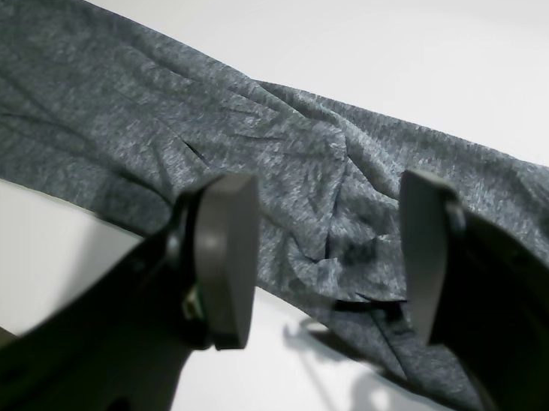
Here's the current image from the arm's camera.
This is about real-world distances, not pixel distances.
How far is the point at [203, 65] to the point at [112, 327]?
30.7 cm
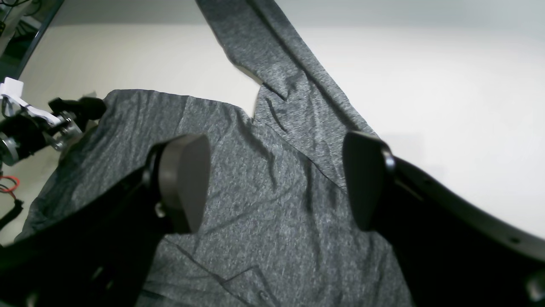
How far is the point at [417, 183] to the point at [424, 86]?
29.7 cm
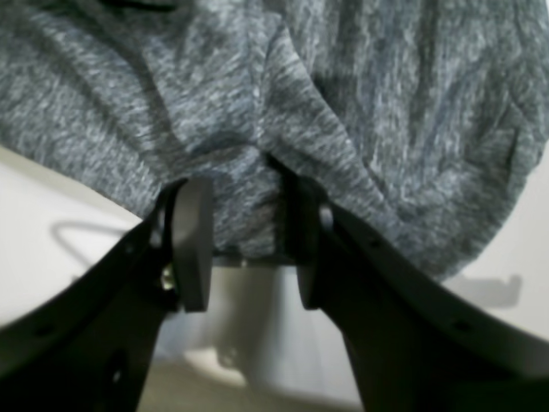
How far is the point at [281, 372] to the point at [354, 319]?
6.0 cm
